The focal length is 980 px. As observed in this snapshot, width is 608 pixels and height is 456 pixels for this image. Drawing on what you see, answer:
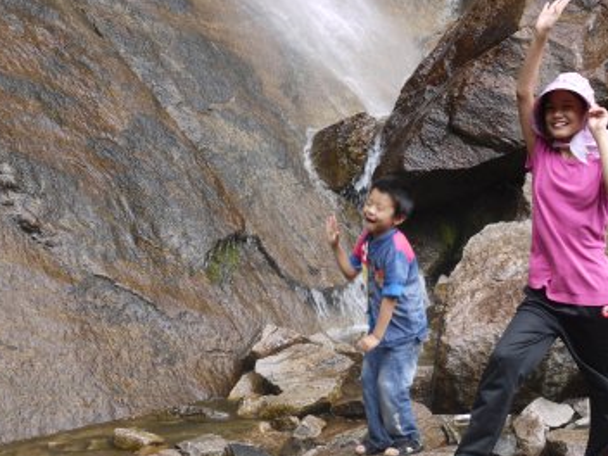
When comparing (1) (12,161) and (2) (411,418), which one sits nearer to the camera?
(2) (411,418)

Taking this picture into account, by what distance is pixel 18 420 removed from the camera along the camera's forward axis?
6710 mm

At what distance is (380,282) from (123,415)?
2.76 meters

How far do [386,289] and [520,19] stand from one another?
18.6 ft

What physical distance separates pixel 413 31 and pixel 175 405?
955 cm

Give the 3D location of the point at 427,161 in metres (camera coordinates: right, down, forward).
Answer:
(1.24, -0.67, 9.79)

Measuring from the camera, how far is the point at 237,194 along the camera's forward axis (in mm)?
9733

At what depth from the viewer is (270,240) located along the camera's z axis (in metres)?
9.51

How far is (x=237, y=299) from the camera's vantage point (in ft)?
28.3

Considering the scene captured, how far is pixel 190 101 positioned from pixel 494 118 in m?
3.17

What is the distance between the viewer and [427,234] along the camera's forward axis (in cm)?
1067

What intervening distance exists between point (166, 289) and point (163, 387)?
1.00m

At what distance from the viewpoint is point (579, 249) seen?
13.7 feet

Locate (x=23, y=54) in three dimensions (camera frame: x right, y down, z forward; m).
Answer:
(-2.58, -1.60, 9.01)

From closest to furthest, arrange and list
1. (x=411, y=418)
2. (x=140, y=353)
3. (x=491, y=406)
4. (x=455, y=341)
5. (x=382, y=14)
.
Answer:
(x=491, y=406) < (x=411, y=418) < (x=455, y=341) < (x=140, y=353) < (x=382, y=14)

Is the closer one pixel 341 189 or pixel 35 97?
pixel 35 97

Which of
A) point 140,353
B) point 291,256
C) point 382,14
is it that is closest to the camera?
point 140,353

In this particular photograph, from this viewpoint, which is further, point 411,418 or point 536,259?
point 411,418

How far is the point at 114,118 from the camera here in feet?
30.1

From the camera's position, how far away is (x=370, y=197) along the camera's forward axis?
519cm

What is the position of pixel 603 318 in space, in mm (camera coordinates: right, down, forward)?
(1303, 394, 4220)

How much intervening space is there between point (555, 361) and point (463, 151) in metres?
4.03

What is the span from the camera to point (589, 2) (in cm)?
1039
